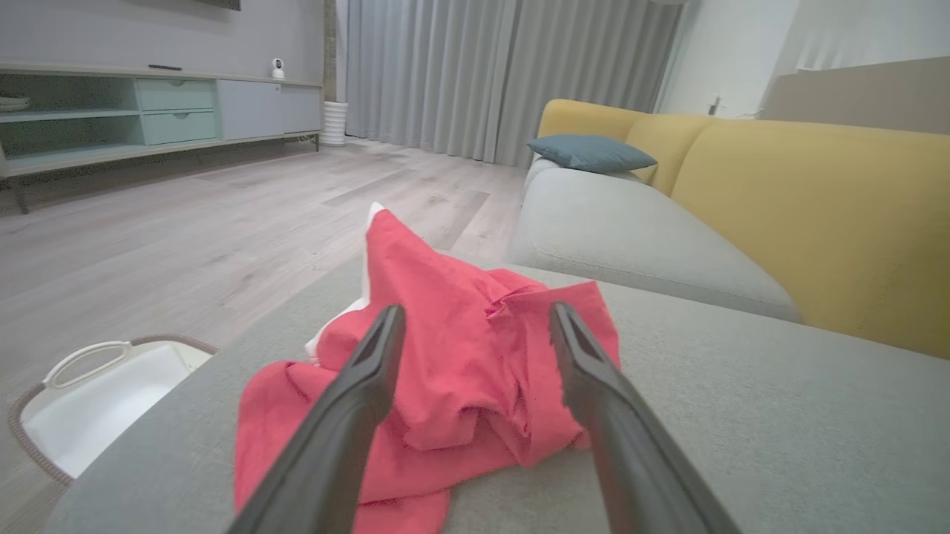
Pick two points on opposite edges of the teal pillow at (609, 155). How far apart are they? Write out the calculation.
Physical size ≈ 63.6 cm
Endpoints: (529, 142), (655, 163)
Size in the image = √((655 - 529)² + (163 - 142)²) = 128 px
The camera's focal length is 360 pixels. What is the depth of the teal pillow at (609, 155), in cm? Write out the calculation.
Distance = focal length × physical size / size in the image = 360 × 63.6 / 128 = 178.9 cm
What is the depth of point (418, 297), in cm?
24.0
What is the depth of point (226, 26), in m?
2.22
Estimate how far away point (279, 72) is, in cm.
264.6
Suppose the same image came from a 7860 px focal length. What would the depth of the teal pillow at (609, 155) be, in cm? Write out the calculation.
Distance = focal length × physical size / size in the image = 7860 × 63.6 / 128 = 3905.4 cm
